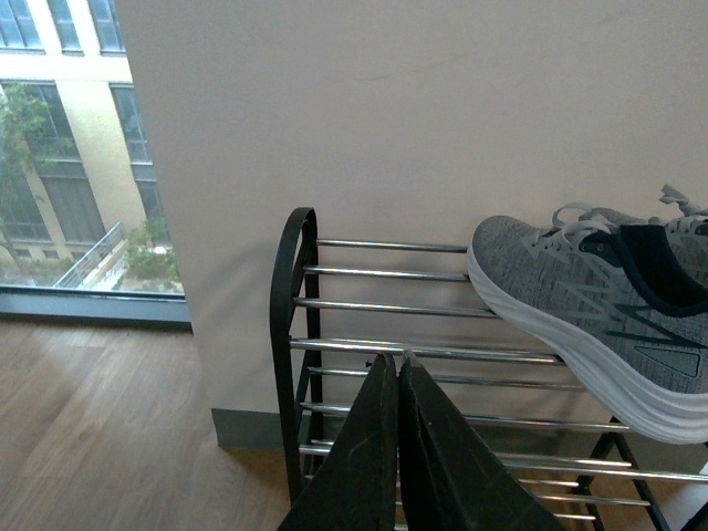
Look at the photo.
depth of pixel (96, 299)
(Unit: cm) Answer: 116 centimetres.
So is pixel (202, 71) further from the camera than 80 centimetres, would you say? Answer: no
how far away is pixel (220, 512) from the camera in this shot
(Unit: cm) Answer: Roughly 72 centimetres.
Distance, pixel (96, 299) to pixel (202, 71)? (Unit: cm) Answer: Somewhere around 92 centimetres.
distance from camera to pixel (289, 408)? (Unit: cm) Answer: Its depth is about 41 centimetres.
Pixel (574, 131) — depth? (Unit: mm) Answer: It's roughly 463 millimetres from the lens.
